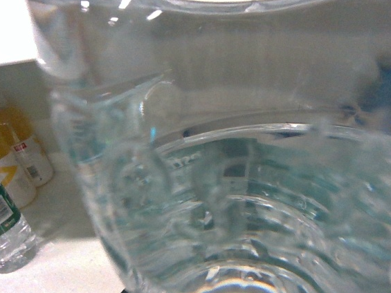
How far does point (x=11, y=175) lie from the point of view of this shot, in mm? ~399 millimetres
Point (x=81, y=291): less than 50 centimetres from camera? yep
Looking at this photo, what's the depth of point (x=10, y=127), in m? ~0.448 metres
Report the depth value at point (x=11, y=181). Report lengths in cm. ~39.6 centimetres
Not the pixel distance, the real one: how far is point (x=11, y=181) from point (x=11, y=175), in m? ~0.009 metres
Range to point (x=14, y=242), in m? ~0.318 metres
